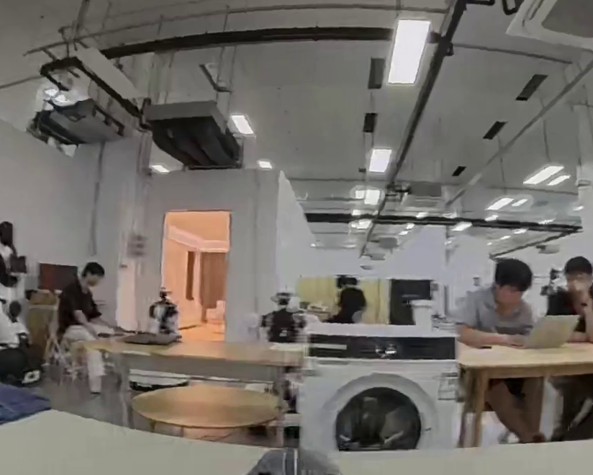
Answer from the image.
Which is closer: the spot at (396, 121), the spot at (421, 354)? the spot at (421, 354)
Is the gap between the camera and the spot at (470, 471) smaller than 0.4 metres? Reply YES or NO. NO
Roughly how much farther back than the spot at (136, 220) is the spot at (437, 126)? 2.84 metres
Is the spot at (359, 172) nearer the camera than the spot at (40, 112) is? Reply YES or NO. NO
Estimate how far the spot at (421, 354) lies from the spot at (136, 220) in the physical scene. 6.07 metres
